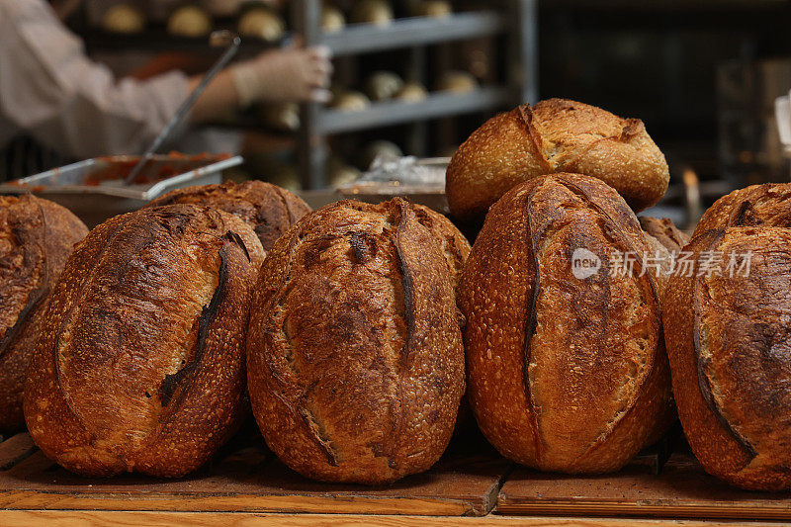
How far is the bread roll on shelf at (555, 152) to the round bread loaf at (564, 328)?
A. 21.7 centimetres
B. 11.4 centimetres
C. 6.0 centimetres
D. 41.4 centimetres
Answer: A. 21.7 centimetres
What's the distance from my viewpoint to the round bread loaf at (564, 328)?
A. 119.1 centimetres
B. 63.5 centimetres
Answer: A. 119.1 centimetres
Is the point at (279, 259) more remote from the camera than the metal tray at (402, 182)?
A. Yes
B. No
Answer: B. No
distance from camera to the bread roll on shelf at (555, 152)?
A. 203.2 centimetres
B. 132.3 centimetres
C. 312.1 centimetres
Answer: B. 132.3 centimetres
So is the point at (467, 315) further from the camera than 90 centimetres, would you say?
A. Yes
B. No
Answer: A. Yes
